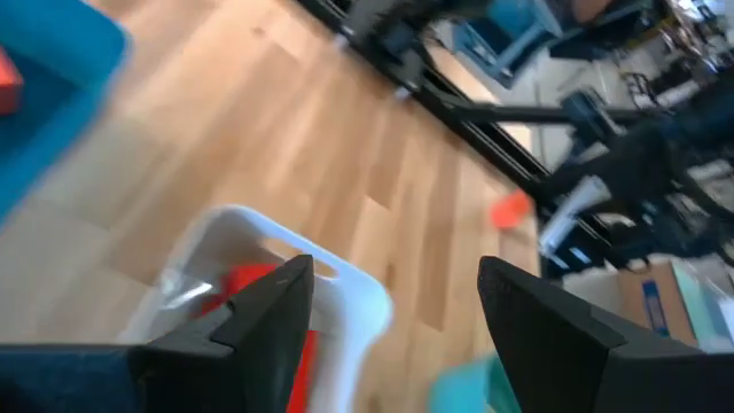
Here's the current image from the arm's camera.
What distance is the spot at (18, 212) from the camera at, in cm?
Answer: 21.9 centimeters
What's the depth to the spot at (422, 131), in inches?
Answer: 19.9 inches
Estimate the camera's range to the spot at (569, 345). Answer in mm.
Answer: 66 millimeters
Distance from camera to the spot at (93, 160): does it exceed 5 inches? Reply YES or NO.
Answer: YES
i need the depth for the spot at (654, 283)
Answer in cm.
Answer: 281.5 centimeters
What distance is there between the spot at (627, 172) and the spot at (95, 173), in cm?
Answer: 58.4 centimeters
